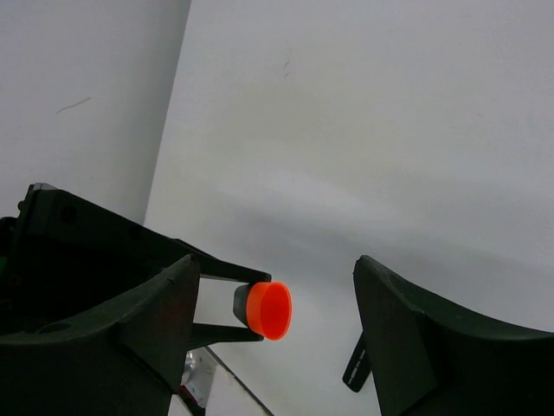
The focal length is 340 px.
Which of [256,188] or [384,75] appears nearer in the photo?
[384,75]

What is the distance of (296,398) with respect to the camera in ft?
1.461

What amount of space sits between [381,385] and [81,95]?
808 millimetres

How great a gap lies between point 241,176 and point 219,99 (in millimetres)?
167

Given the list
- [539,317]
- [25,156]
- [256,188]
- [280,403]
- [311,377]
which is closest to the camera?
[539,317]

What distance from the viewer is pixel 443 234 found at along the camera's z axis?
0.335m

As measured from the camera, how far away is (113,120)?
0.763m

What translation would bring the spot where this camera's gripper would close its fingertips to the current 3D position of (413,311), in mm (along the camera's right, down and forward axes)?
(35, 3, -64)

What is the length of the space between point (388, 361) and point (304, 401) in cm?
38.6

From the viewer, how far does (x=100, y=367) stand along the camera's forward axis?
6.7cm

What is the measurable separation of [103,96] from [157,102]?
0.120m

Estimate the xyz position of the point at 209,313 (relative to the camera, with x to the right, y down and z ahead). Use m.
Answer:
(-0.127, 0.175, 0.590)

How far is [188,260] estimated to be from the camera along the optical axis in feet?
0.441

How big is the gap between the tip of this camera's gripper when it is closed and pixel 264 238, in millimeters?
362

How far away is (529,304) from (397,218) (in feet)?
0.454

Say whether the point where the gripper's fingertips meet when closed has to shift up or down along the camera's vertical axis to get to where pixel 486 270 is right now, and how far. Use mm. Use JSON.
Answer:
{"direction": "down", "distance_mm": 32}

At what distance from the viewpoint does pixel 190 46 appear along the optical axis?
710 millimetres

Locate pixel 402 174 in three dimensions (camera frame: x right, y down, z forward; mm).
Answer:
(129, -41, 368)

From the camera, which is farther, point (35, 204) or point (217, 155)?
point (217, 155)

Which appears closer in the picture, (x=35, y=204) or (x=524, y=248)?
(x=35, y=204)

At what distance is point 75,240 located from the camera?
0.150 metres

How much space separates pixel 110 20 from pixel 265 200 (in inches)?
21.34

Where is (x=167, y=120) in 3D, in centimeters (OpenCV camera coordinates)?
(-25.7, -20.4, 75.2)

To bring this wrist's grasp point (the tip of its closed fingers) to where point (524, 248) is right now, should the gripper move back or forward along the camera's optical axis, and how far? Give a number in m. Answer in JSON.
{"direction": "forward", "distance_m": 0.139}

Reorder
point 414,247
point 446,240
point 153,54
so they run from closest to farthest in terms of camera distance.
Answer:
1. point 446,240
2. point 414,247
3. point 153,54

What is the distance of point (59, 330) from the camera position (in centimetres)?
7.1

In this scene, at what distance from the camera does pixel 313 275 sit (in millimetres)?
441
